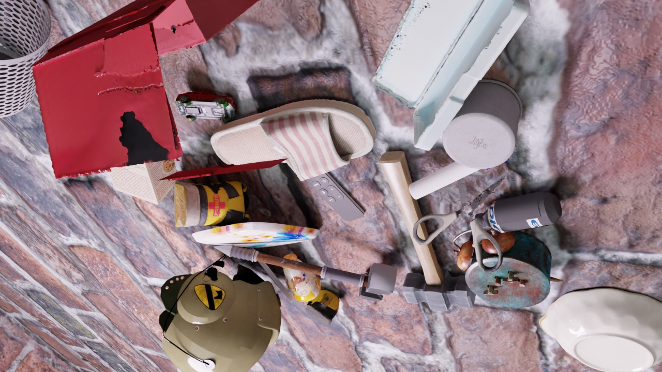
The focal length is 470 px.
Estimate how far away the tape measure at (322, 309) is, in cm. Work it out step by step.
Edges: (332, 292), (316, 318)
Actual size across the line of sight ≈ 6.4 cm
Size in pixels = √((332 − 316)² + (318 − 292)²) = 31 px
Distance from the camera = focal length × actual size / size in pixels = 470 × 6.4 / 31 = 97.0 cm
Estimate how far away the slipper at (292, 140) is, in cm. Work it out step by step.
Edges: (225, 164), (370, 119)
Actual size across the line of sight ≈ 22.2 cm
Size in pixels = √((370 − 225)² + (164 − 119)²) = 152 px
Distance from the camera = focal length × actual size / size in pixels = 470 × 22.2 / 152 = 68.6 cm
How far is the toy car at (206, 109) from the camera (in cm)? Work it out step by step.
Edges: (175, 105), (236, 108)
Actual size across the line of sight ≈ 9.1 cm
Size in pixels = √((236 − 175)² + (108 − 105)²) = 61 px
Distance from the camera = focal length × actual size / size in pixels = 470 × 9.1 / 61 = 70.1 cm
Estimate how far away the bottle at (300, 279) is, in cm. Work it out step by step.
Edges: (283, 257), (319, 292)
Actual size across the line of sight ≈ 10.1 cm
Size in pixels = √((319 − 283)² + (292 − 257)²) = 50 px
Distance from the camera = focal length × actual size / size in pixels = 470 × 10.1 / 50 = 94.9 cm
